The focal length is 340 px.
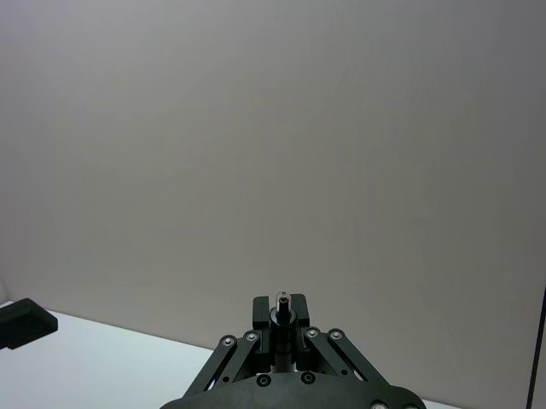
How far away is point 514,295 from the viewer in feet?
1.166

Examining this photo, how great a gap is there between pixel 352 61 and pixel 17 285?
0.833 m

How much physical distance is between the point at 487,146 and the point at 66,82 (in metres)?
0.568

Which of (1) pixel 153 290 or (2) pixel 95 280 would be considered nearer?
(1) pixel 153 290

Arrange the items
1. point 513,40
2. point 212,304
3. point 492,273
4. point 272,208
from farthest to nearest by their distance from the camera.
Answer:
1. point 212,304
2. point 272,208
3. point 492,273
4. point 513,40

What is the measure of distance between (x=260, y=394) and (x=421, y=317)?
14.69 inches

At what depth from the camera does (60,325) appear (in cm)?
65.1

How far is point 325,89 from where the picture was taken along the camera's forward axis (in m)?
0.371

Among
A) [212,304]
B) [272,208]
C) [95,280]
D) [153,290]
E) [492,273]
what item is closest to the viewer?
[492,273]

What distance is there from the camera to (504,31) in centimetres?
29.6

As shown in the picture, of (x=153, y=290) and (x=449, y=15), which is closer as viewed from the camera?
(x=449, y=15)

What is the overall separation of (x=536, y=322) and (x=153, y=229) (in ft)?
1.671

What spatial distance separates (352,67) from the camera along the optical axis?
354 millimetres

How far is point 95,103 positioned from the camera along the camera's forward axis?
1.644 feet

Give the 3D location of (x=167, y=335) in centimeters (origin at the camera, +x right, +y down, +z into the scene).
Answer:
(-18.4, 23.2, 59.5)

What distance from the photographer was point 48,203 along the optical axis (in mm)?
613

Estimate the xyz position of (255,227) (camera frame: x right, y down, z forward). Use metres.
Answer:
(-0.021, 0.032, 0.461)

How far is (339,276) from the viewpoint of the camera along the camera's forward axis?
43.3cm

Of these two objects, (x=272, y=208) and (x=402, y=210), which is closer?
(x=402, y=210)

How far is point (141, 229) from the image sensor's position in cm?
54.5

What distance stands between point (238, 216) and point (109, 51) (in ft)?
0.958

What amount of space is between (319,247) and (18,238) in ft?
2.101

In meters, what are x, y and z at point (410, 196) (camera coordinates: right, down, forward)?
(0.154, -0.009, 0.368)
